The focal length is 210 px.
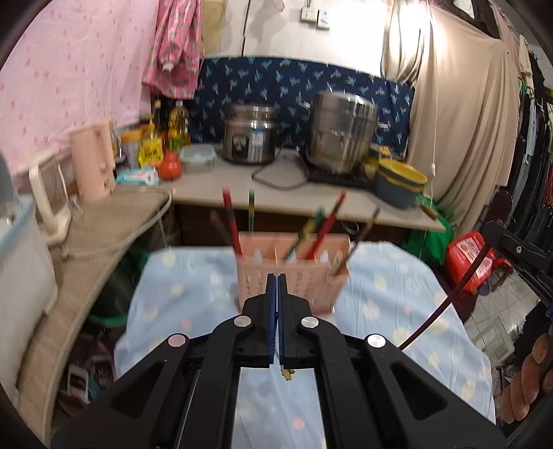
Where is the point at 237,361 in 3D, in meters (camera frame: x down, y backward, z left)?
(0.048, -0.062, 0.014)

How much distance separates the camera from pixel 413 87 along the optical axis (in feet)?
2.75

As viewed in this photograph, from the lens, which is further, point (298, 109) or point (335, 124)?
point (298, 109)

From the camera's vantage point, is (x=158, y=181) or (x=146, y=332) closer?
(x=146, y=332)

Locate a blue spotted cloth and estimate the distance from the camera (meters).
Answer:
[397, 300], 0.391 meters

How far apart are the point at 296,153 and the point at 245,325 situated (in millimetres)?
1150

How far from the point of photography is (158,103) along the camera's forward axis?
75.2 cm

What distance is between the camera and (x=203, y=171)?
785 millimetres

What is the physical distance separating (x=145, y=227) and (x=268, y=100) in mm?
874

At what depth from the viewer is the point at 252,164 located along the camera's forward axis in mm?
881

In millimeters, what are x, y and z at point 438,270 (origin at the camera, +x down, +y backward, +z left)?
(241, -858, -842)

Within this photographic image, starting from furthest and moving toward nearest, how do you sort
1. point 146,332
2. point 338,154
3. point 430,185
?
point 430,185
point 338,154
point 146,332

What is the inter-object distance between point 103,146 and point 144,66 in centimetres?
57.7

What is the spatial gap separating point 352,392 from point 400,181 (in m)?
0.80

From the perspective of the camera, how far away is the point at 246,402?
0.746 feet

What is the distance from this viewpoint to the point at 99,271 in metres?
0.30

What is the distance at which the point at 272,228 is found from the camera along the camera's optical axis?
764 millimetres

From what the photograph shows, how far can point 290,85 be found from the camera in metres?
0.91
